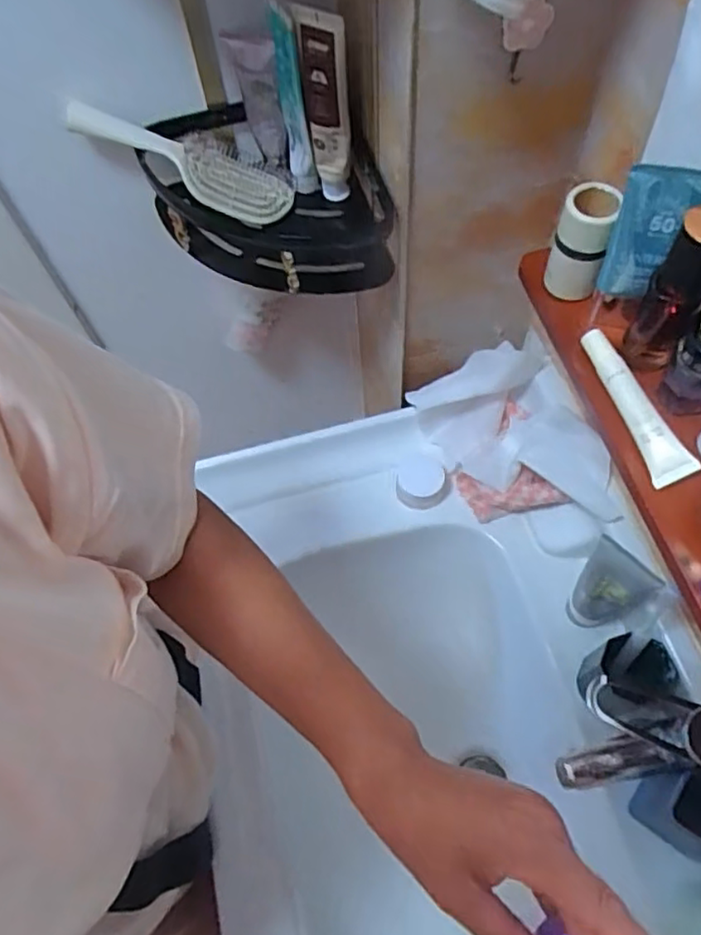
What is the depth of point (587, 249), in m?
0.433
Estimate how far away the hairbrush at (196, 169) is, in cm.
64.0
